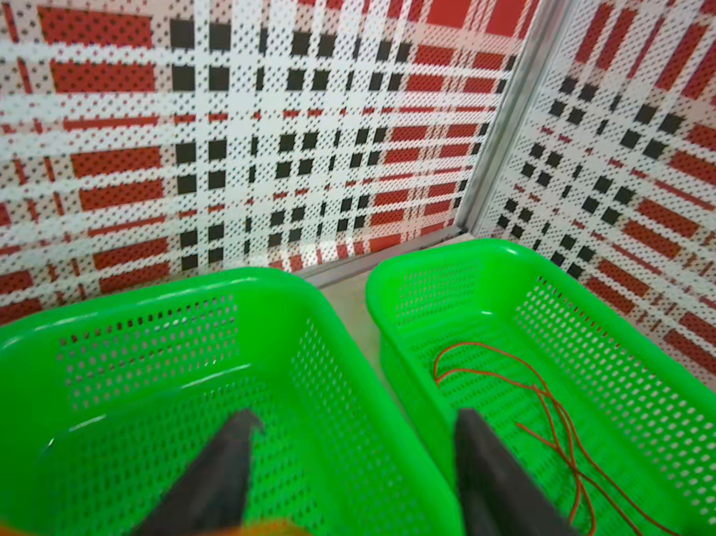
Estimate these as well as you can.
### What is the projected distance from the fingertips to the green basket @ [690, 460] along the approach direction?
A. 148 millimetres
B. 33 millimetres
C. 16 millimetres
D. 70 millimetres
A

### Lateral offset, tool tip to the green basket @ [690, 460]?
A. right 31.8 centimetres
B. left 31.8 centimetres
A

